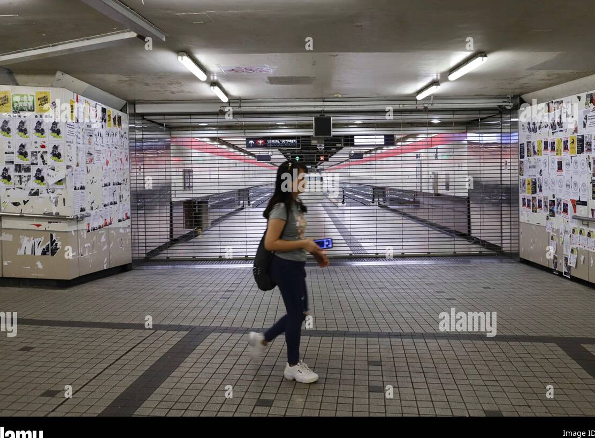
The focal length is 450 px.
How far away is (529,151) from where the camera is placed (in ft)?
25.4

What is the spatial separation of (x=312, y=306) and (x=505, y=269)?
158 inches

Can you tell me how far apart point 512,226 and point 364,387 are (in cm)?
621

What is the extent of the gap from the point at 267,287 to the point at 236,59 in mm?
3682

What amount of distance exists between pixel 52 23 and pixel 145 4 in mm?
1223

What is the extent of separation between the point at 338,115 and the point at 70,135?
4.77 metres

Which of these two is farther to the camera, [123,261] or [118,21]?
[123,261]

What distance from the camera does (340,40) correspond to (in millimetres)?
5102

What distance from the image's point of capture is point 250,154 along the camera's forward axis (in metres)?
9.24

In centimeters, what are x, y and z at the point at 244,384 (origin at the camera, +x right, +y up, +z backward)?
(-39, -122, -337)

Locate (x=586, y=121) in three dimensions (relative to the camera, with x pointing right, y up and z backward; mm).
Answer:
(4010, 1354, -6139)

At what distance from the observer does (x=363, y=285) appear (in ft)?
21.7

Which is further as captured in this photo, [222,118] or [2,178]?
[222,118]

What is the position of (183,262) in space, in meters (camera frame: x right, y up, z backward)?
(-2.17, -0.82, -8.75)

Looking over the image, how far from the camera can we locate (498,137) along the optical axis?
8.73 metres

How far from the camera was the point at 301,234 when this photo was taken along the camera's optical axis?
3.32 metres

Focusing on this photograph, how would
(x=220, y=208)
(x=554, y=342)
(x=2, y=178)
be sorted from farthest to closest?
(x=220, y=208), (x=2, y=178), (x=554, y=342)

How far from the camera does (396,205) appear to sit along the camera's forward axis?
2199 centimetres

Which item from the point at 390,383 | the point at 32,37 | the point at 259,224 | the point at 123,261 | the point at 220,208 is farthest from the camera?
the point at 259,224

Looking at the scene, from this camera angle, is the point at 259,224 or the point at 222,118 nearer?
the point at 222,118

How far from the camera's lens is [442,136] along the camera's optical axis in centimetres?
986

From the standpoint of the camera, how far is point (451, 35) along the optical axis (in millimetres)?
4919

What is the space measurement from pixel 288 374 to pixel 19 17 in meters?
4.15
